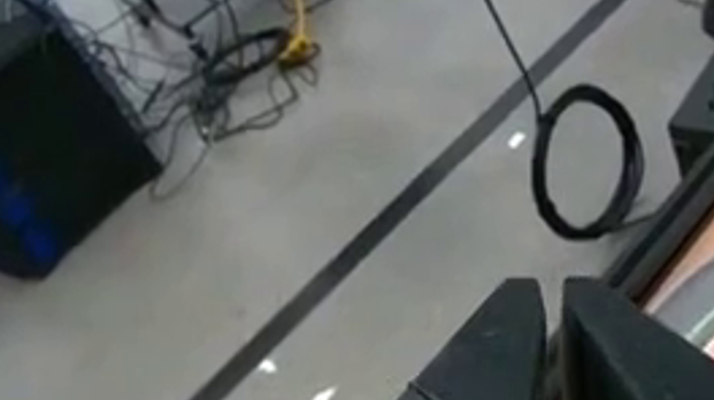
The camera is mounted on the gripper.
**Question:** does the spot at pixel column 390, row 263 sit closer to the lens than the spot at pixel column 561, row 239 does
**Answer:** no

**Question:** does the spot at pixel column 47, row 112 sit closer to the lens than the spot at pixel column 166, row 55 does
**Answer:** yes

**Question:** does the spot at pixel column 36, row 147 sit closer to the lens than the spot at pixel column 223, row 322 does
**Answer:** no

**Question:** How far does the spot at pixel column 25, row 355 sit from the spot at pixel column 390, row 263?
**Answer:** 0.93 m

**Question:** Tell me the distance between the camera and the spot at pixel column 25, row 355.
**Answer:** 2.17 m

**Question:** What is the distance between the spot at pixel column 36, row 147 and the spot at pixel column 166, row 55, measured point to point?
**Answer:** 0.69 m

**Question:** how far is the spot at pixel column 47, row 112 from the spot at pixel column 223, row 322 in real life
**Answer:** 0.75 m

